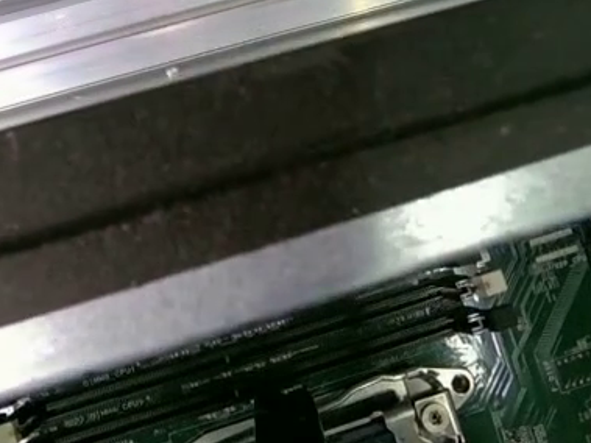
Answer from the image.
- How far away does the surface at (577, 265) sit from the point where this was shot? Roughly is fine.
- roughly 209 millimetres
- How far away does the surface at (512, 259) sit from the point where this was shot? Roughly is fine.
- roughly 206 millimetres
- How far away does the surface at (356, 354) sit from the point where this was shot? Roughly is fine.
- roughly 195 millimetres
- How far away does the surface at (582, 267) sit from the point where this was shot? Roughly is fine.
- roughly 209 millimetres
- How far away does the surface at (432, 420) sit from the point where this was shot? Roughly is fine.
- roughly 193 millimetres
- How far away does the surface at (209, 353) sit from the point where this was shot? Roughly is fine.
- roughly 189 millimetres
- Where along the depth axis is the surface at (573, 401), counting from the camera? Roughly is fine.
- roughly 206 millimetres
